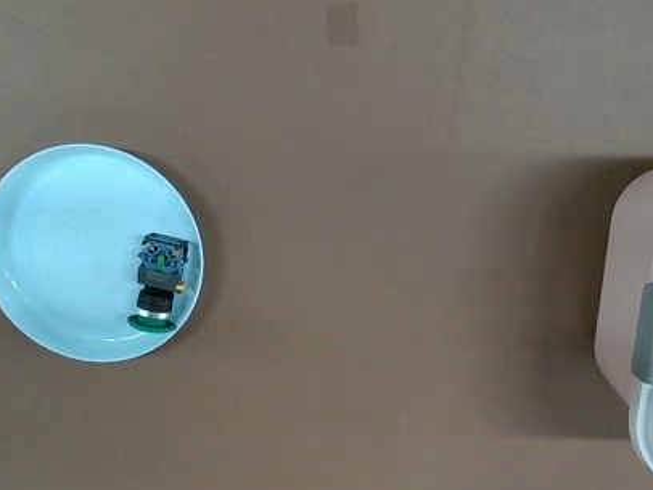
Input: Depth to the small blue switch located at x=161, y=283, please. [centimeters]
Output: Around 50.9 centimeters.
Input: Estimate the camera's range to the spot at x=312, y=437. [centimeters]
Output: Its depth is about 56.6 centimeters.
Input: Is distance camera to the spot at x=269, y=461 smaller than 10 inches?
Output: No
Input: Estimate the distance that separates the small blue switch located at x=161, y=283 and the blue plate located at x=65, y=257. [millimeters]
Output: roughly 94 millimeters
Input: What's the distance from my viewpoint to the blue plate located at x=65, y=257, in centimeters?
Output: Maybe 53.2 centimeters.
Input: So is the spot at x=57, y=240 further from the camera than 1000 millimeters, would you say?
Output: No
